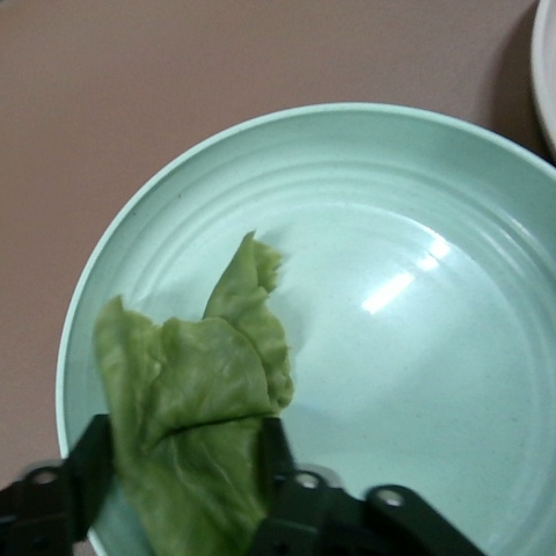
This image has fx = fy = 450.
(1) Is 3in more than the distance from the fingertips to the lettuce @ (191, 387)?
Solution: yes
